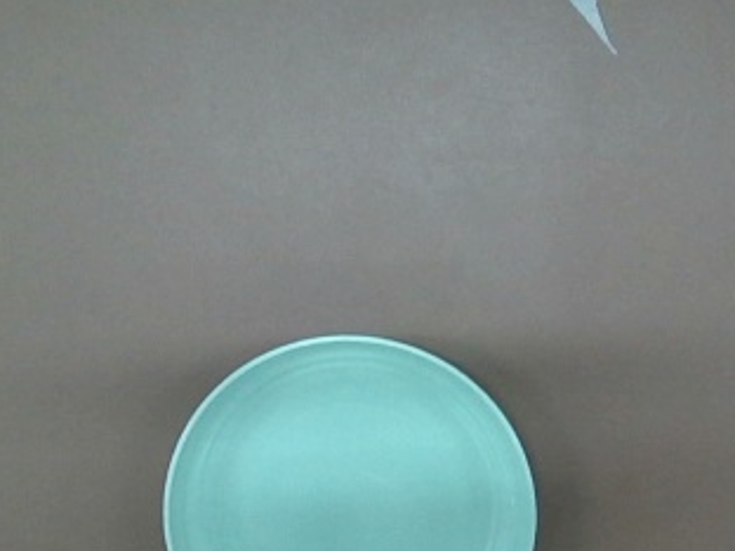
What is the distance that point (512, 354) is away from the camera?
0.491 metres

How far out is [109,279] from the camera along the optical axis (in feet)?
1.645

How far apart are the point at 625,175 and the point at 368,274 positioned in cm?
14.5

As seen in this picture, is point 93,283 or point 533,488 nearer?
point 533,488

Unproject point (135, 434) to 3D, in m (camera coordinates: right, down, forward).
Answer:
(-0.128, 0.088, 0.505)

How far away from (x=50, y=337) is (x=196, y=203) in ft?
0.358

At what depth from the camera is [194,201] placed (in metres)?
0.497

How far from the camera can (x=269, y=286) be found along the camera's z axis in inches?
19.56

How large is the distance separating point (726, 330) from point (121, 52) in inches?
13.84

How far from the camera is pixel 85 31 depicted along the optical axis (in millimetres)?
496

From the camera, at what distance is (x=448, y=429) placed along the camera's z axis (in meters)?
0.489

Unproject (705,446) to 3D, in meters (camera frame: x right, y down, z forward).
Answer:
(0.186, 0.094, 0.487)

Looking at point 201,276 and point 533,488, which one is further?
point 201,276

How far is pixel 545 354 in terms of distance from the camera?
49.0 centimetres

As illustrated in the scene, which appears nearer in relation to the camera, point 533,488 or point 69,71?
point 533,488

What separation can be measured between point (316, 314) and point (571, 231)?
0.468ft

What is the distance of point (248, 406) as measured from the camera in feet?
1.599

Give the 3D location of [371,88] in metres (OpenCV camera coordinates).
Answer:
(0.002, -0.096, 0.489)

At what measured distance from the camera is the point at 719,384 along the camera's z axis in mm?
485

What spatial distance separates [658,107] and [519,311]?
128 millimetres

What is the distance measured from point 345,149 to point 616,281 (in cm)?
16.0
